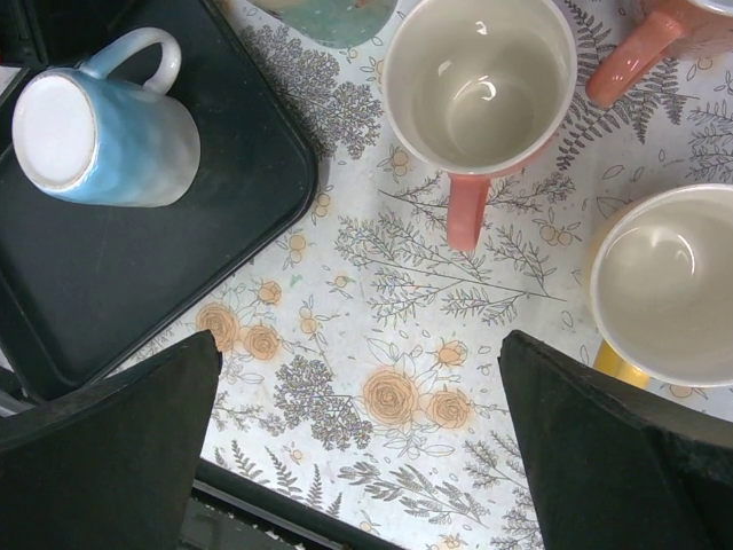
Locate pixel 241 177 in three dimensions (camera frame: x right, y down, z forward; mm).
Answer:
(-93, -72, 366)

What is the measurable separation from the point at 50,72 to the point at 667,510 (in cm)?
36.4

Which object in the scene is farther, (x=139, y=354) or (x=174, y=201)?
(x=139, y=354)

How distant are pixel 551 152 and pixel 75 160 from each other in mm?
290

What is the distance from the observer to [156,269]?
40.1 centimetres

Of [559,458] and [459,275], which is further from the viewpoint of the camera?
[459,275]

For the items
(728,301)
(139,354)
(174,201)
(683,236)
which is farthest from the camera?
(139,354)

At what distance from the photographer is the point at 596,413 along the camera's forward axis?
0.09 m

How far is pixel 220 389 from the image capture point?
0.39m

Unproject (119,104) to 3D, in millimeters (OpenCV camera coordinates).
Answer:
(-155, -107, 308)

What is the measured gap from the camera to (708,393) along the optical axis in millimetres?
287

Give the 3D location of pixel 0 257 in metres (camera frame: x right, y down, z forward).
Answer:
(-0.344, -0.017, 0.457)

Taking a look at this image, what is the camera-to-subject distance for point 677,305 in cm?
28.5

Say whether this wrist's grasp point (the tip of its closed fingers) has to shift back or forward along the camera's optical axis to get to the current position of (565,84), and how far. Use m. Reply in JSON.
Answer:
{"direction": "forward", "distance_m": 0.061}

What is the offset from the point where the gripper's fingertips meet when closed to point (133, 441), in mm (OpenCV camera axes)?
(-42, 12, -56)

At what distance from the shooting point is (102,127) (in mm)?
295

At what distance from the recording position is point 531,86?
0.962 ft

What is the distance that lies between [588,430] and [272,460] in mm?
337

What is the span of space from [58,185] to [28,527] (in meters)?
0.30

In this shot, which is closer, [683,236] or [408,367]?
[683,236]

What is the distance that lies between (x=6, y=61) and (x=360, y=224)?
22.0cm

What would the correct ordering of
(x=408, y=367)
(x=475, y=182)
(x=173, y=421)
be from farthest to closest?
1. (x=408, y=367)
2. (x=475, y=182)
3. (x=173, y=421)

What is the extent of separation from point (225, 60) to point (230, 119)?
0.04 m

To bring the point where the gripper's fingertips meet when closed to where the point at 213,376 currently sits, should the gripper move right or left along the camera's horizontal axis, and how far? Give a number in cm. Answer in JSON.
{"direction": "left", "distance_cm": 4.2}

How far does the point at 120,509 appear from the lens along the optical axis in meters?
0.09

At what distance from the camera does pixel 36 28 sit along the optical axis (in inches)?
9.81

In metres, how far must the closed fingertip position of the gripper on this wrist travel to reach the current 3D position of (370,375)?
0.21
